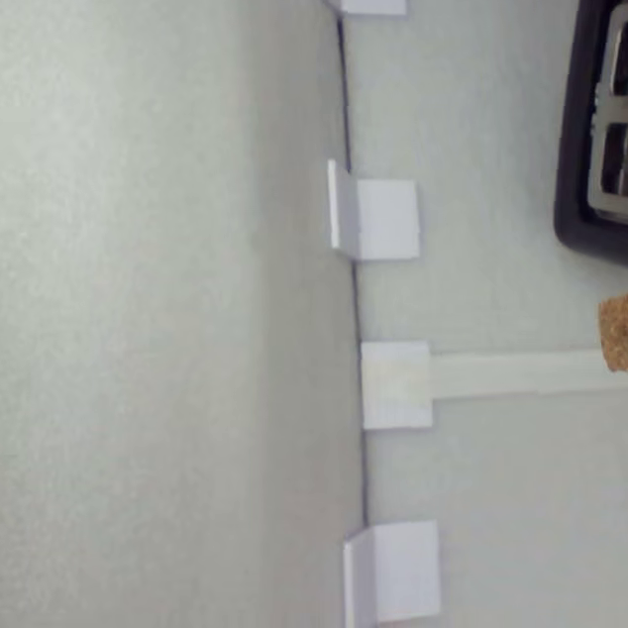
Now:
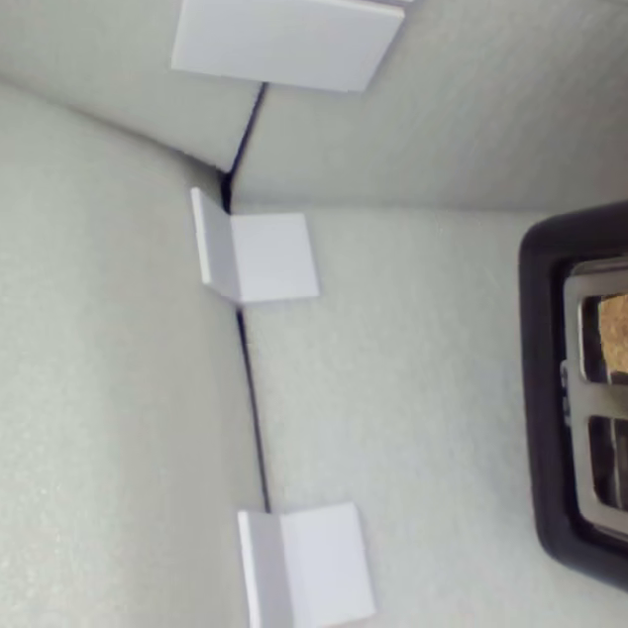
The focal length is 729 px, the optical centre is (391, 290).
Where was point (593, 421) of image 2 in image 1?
[612, 128]
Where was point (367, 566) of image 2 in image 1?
[420, 231]
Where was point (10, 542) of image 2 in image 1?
[184, 128]
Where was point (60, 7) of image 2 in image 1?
out of view
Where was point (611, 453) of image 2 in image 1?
[621, 156]
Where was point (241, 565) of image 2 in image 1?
[328, 202]
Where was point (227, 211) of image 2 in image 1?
out of view
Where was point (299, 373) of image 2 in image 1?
[383, 80]
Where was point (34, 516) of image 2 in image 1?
[198, 117]
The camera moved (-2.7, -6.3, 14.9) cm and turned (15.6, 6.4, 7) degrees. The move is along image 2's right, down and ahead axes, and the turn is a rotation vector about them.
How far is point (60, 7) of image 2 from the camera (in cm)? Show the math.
Match in image 1: out of view, so can't triangulate
Depth by eye ~ 39.4 cm
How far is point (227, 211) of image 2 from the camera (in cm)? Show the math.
Match in image 1: out of view, so can't triangulate
Depth by eye ~ 62.0 cm
